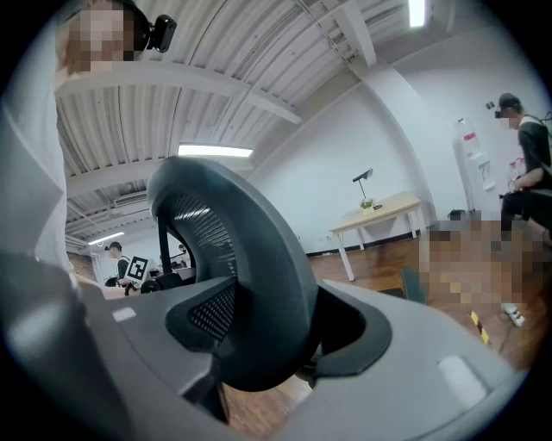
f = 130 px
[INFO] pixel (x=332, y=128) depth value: 1.90 m.
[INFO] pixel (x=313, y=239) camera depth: 2.75 m.
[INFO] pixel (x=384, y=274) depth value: 1.20 m.
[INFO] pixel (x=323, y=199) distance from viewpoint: 2.39 m.
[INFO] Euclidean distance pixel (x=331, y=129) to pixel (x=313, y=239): 2.19 m.
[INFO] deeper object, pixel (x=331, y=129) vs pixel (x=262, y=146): Pixel (x=262, y=146).
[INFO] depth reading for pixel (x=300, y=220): 2.84 m.
